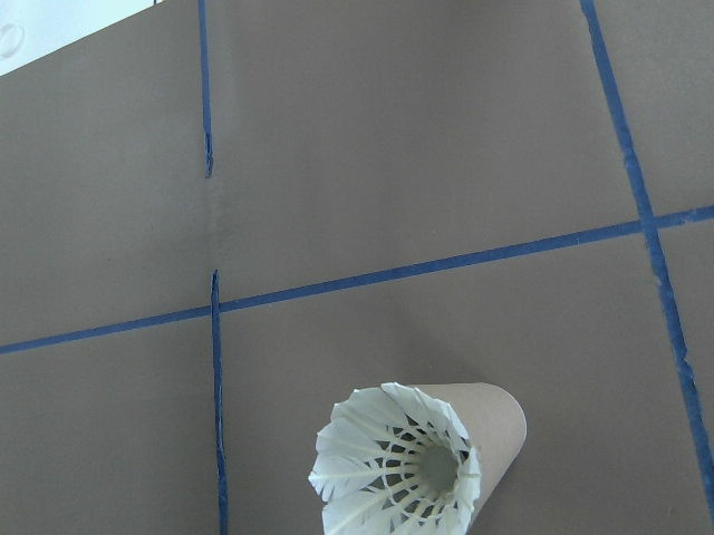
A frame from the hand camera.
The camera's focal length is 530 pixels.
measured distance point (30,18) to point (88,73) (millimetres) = 278
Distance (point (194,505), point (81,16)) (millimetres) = 732
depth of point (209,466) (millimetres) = 504
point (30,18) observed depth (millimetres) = 836
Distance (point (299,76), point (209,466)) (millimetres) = 403
